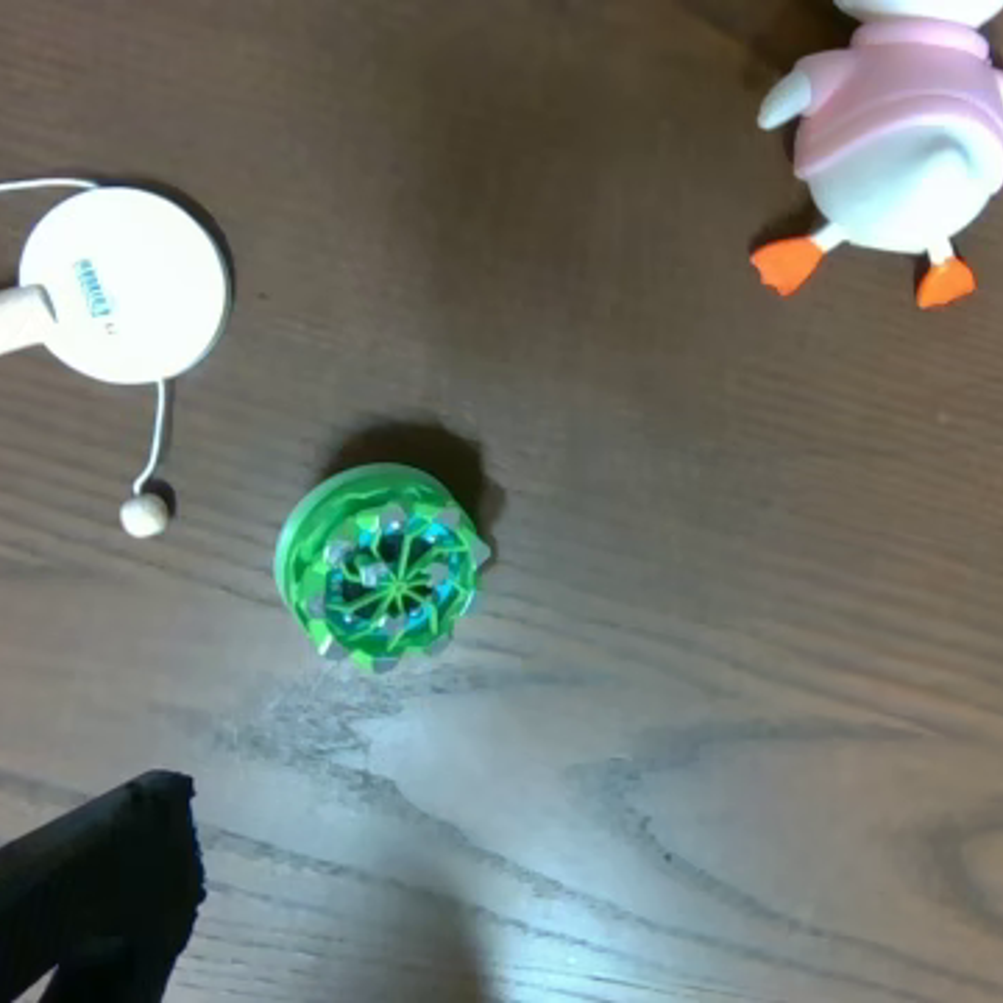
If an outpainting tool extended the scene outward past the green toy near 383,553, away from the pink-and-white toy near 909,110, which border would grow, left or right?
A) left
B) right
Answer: A
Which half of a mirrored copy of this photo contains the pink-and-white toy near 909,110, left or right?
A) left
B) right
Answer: A
